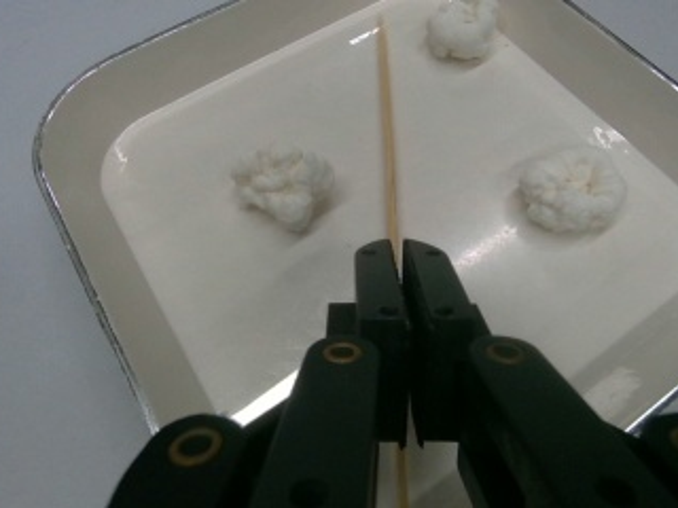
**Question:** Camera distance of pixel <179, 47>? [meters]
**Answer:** 0.137 meters.

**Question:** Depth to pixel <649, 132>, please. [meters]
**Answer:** 0.125 meters.

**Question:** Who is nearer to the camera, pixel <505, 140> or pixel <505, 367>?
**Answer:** Pixel <505, 367>.

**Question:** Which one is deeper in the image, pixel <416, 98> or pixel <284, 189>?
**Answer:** Pixel <416, 98>.

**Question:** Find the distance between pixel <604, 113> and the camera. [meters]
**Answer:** 0.133 meters.

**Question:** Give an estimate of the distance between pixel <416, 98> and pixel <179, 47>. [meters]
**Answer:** 0.073 meters.

